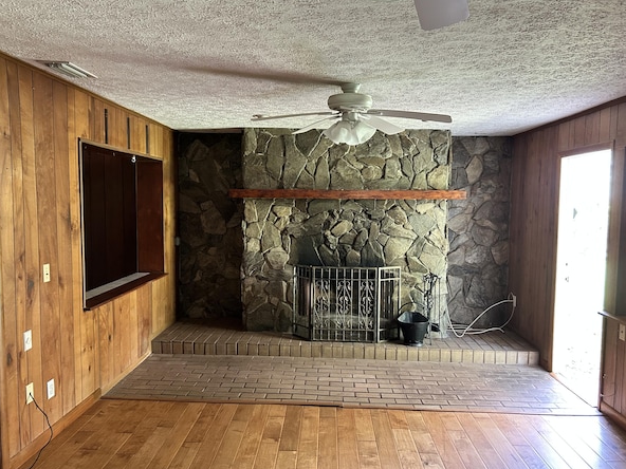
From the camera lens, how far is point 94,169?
4160mm

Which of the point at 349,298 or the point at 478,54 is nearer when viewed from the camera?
the point at 478,54

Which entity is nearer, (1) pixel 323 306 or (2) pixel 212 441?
(2) pixel 212 441

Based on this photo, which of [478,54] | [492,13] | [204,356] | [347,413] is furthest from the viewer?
[204,356]

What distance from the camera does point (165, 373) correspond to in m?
4.13

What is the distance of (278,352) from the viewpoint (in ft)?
15.2

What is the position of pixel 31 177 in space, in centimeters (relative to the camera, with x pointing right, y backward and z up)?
(-169, -272, 34)

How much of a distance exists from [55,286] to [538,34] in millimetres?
3111

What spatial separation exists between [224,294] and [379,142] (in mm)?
2553

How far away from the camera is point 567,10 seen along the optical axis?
1.79 metres

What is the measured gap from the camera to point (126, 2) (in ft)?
5.64

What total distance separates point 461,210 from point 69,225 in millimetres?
4079

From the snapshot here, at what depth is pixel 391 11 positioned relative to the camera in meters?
1.80

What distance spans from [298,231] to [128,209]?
1.80m

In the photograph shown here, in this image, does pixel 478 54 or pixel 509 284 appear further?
pixel 509 284

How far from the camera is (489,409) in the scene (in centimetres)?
348

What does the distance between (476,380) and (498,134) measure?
2706 millimetres

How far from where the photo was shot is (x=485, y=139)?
530cm

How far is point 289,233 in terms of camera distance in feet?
16.4

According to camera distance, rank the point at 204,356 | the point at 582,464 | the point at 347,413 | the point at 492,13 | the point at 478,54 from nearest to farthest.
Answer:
the point at 492,13
the point at 478,54
the point at 582,464
the point at 347,413
the point at 204,356

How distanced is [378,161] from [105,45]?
3226 millimetres

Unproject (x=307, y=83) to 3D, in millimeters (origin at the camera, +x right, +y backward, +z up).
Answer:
(-37, -2903, 952)

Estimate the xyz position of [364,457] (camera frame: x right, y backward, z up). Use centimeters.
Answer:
(31, -280, -136)
